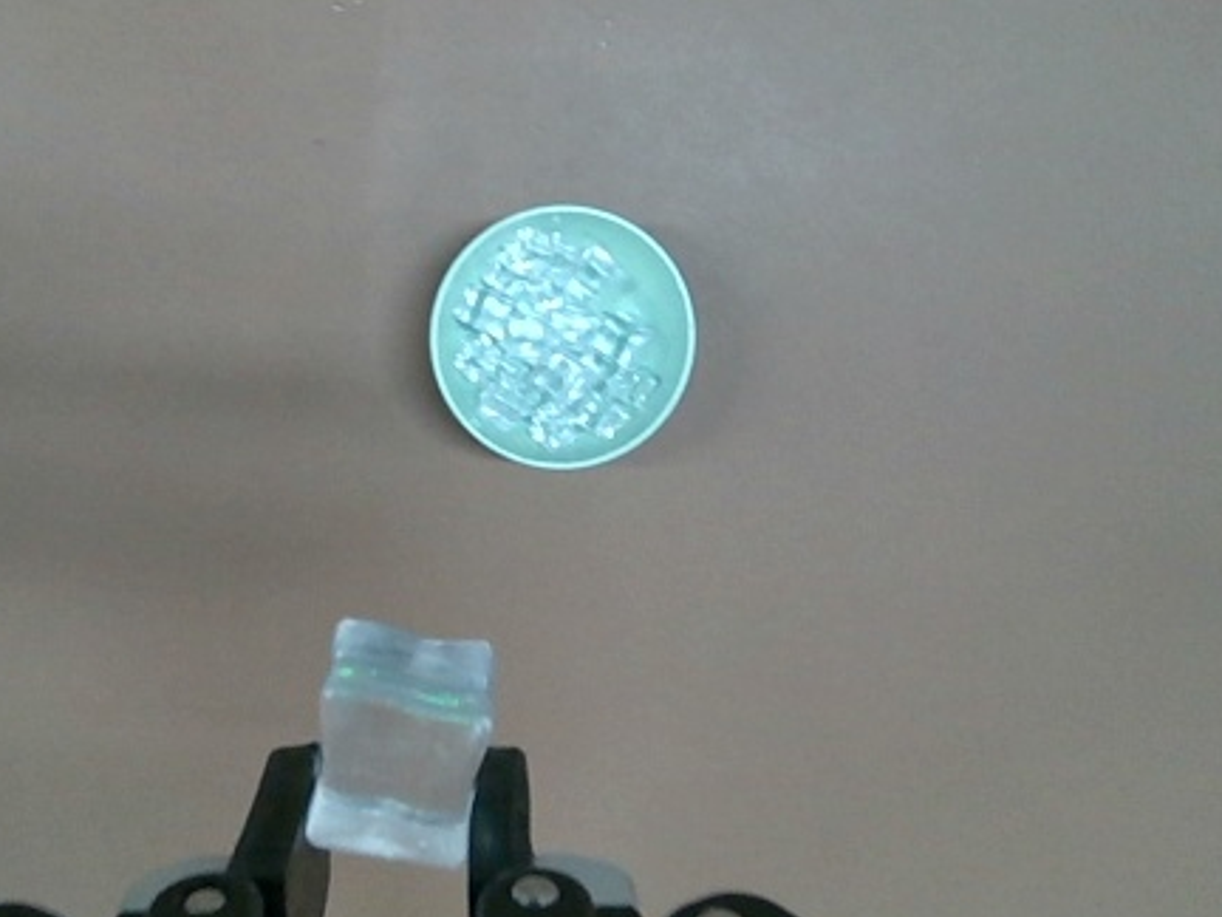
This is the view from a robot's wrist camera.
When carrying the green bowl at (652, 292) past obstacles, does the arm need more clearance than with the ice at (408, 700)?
Yes

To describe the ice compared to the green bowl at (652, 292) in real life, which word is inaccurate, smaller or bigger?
Bigger

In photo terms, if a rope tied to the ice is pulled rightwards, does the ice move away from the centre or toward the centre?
Toward the centre

